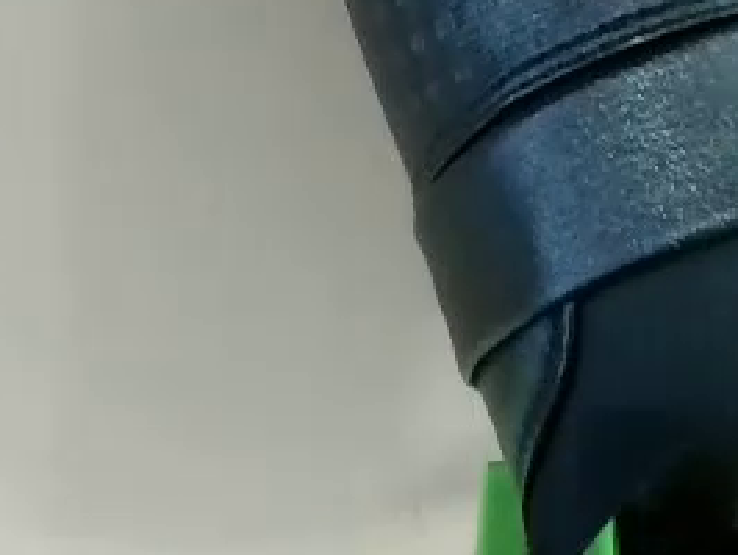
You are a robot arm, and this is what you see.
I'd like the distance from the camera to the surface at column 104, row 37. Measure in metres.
It's roughly 0.187 m from the lens.

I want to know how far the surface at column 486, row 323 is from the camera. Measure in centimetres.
I'd say 11.1 cm.

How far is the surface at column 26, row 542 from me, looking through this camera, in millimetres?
About 256 mm.

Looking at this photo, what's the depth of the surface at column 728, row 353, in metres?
Maybe 0.098 m.

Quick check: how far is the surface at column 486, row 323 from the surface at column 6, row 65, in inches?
It's about 4.9 in.

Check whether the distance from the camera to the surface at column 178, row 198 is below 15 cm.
nope

